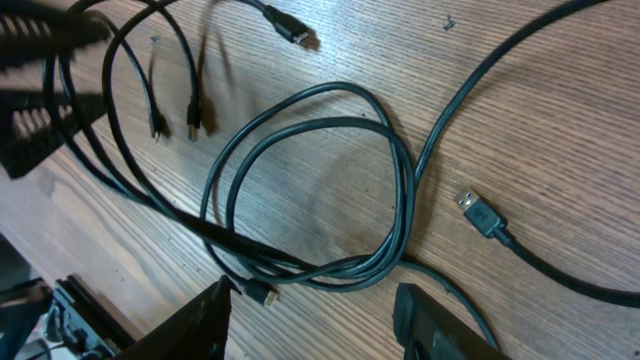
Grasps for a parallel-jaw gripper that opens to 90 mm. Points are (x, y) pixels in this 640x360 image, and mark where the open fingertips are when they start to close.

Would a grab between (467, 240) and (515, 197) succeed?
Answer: Yes

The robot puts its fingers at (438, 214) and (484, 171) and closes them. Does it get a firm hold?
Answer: No

